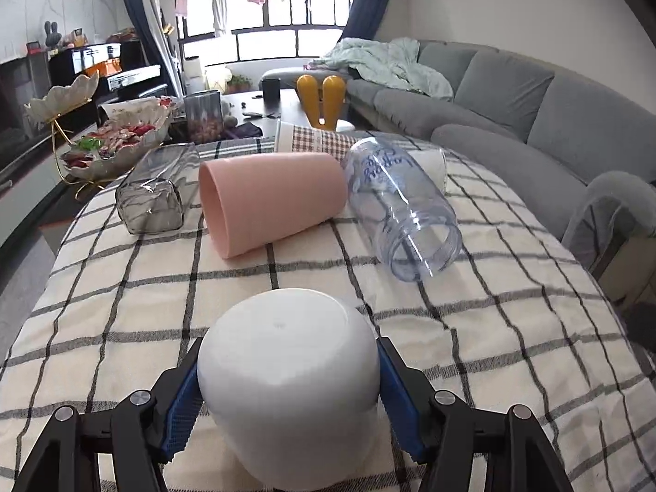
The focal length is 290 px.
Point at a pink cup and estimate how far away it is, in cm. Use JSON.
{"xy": [272, 200], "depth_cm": 18.9}
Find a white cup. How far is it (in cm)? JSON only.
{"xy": [288, 385], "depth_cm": 7.4}
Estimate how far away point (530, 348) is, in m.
0.143
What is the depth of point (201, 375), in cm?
8.6
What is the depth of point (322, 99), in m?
1.122
